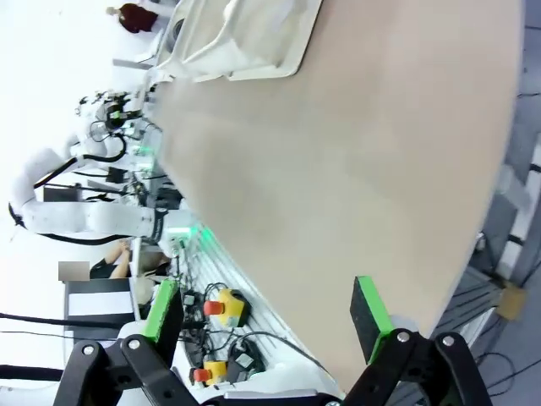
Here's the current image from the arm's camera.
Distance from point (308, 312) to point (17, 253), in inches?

Roughly 187.9 inches.

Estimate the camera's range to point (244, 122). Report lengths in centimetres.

Roughly 55.3 centimetres.

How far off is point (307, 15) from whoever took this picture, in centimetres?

Roughly 39.9 centimetres.

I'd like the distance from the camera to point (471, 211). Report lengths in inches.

Roughly 8.1 inches.

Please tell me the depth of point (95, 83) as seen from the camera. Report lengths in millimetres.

Roughly 3995 millimetres.

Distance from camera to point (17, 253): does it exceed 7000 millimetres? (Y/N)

N.

